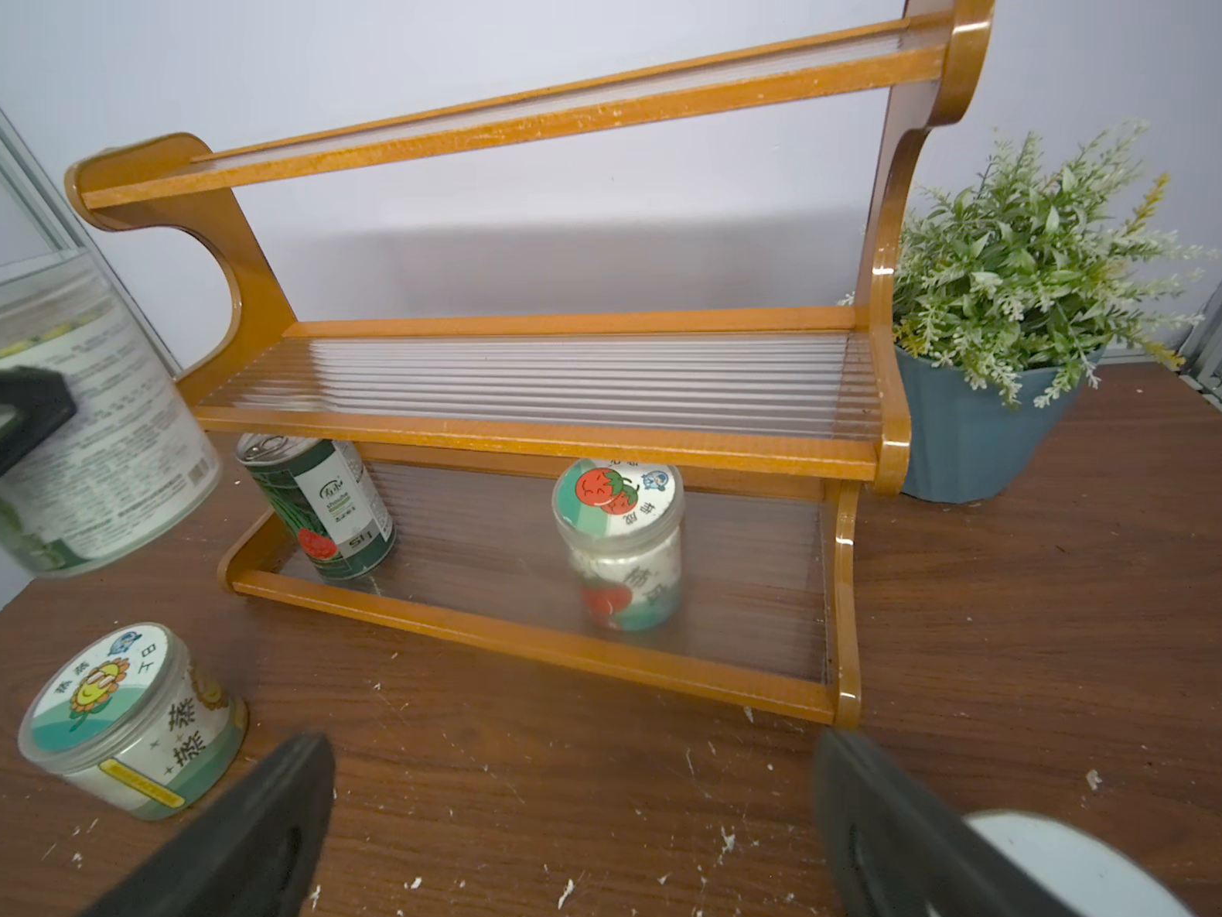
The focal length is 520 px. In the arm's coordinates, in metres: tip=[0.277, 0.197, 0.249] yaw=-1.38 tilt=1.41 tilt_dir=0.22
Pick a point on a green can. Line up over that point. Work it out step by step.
Green can: at (319, 515)
Going straight down, the gripper lands: below the image
Gap right in the image ≈ -0.210 m
Gap up in the image ≈ 0.252 m
Image right, in the arm's axes = (cos(yaw), sin(yaw)) = (cos(-1.38), sin(-1.38)) = (0.190, -0.982)
Image up, in the arm's axes = (-sin(yaw), cos(yaw)) = (0.982, 0.190)
Move = gap right * image right + gap up * image up = -0.210 * (0.190, -0.982) + 0.252 * (0.982, 0.190) = (0.208, 0.254) m
New position = tip + move = (0.277, 0.197) + (0.208, 0.254) = (0.485, 0.451) m
Length of the move = sqrt(0.208^2 + 0.254^2) = 0.328 m
Lined up before the move (within 0.02 m)? 0.328 >= 0.02, so no
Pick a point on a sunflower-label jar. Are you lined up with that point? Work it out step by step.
Sunflower-label jar: at (130, 724)
Going straight down, the gripper lands: below the image
Gap right in the image ≈ -0.276 m
Gap up in the image ≈ 0.110 m
Image right, in the arm's axes = (cos(yaw), sin(yaw)) = (cos(-1.38), sin(-1.38)) = (0.190, -0.982)
Image up, in the arm's axes = (-sin(yaw), cos(yaw)) = (0.982, 0.190)
Move = gap right * image right + gap up * image up = -0.276 * (0.190, -0.982) + 0.110 * (0.982, 0.190) = (0.056, 0.292) m
New position = tip + move = (0.277, 0.197) + (0.056, 0.292) = (0.333, 0.489) m
Length of the move = sqrt(0.056^2 + 0.292^2) = 0.297 m
Lined up (within 0.02 m)? 0.297 >= 0.02, so no
